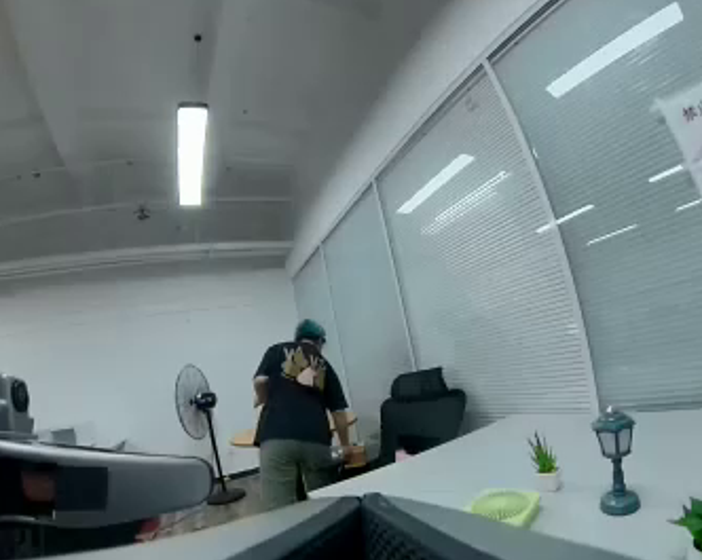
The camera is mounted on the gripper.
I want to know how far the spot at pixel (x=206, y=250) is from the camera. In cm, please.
Approx. 355.9 cm
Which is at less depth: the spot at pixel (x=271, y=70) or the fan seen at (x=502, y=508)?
The fan seen at (x=502, y=508)
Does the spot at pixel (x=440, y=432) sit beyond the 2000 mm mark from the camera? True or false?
False
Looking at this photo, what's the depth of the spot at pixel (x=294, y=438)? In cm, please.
Approx. 136.5 cm
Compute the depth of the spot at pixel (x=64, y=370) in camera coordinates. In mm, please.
Approx. 2775 mm
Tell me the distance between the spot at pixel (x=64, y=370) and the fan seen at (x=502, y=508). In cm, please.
Approx. 419.6 cm
